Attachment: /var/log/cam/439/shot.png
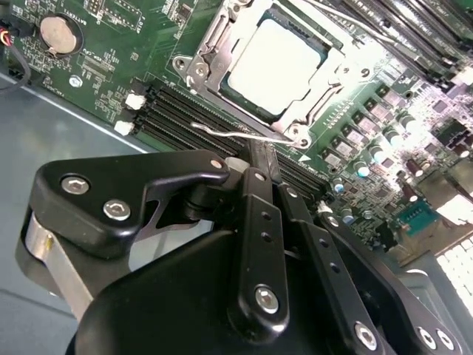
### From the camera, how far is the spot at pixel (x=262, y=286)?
66 mm

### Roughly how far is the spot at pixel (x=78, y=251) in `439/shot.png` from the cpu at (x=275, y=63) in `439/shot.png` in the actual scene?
138 mm

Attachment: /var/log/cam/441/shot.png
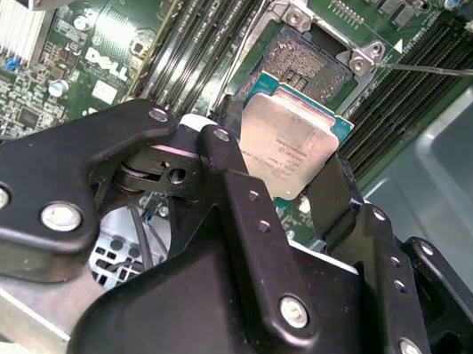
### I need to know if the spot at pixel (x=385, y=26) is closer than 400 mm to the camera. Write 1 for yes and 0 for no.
1

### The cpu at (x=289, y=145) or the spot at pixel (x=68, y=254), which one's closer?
the spot at pixel (x=68, y=254)

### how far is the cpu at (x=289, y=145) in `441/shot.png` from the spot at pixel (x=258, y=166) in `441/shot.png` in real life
16 mm

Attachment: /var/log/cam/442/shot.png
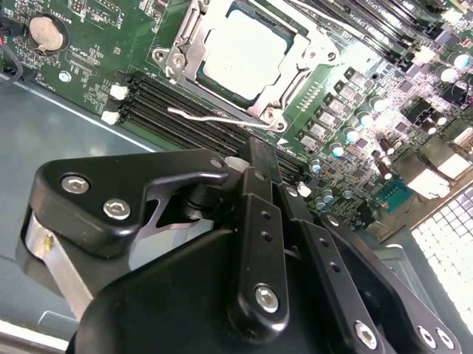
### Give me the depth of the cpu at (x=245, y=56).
178 mm

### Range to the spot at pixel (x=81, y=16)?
179 mm

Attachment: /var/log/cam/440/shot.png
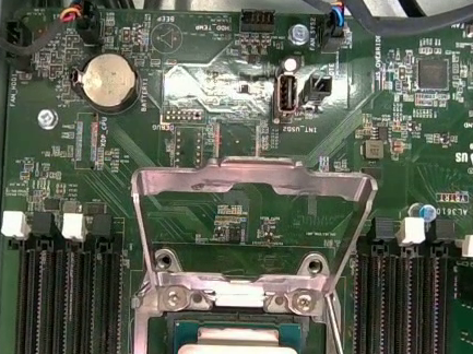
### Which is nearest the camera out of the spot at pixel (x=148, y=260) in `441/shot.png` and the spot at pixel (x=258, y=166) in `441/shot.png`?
the spot at pixel (x=258, y=166) in `441/shot.png`

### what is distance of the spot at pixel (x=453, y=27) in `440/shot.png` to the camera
174 mm

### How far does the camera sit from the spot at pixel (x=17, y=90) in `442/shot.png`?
195 mm

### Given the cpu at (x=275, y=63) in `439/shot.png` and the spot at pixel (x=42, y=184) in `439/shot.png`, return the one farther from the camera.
the cpu at (x=275, y=63) in `439/shot.png`

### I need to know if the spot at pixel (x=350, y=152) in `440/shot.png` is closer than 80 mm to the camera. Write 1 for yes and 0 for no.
0

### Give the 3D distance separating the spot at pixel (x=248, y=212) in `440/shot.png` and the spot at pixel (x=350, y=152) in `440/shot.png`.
45 mm

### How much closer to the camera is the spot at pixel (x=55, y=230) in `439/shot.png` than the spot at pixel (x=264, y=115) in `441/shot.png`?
68 mm

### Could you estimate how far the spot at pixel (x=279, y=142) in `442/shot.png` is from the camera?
219 mm

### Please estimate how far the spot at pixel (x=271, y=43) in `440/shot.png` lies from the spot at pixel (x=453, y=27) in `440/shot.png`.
71 mm

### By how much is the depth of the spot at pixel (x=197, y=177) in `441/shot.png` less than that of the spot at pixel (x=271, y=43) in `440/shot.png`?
64 mm

